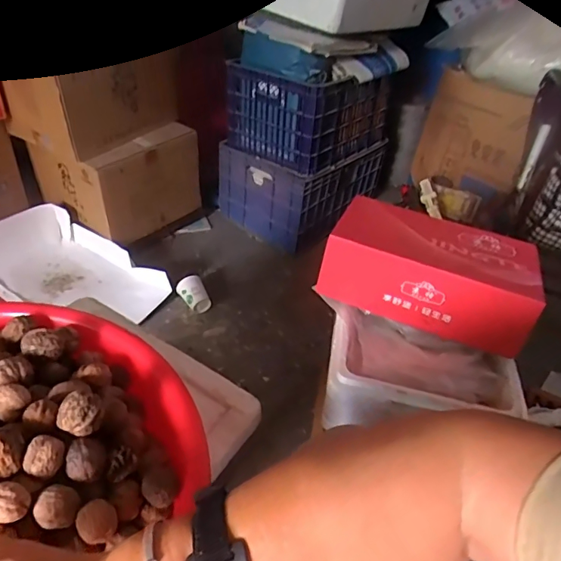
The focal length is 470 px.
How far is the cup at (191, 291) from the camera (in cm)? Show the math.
Opposite edges: (184, 277), (202, 313)
Real size: about 10.9 cm
Size in pixels = sqrt((202 - 184)^2 + (313 - 277)^2) = 40 px
Distance = focal length * real size / size in pixels = 470 * 10.9 / 40 = 128.1 cm
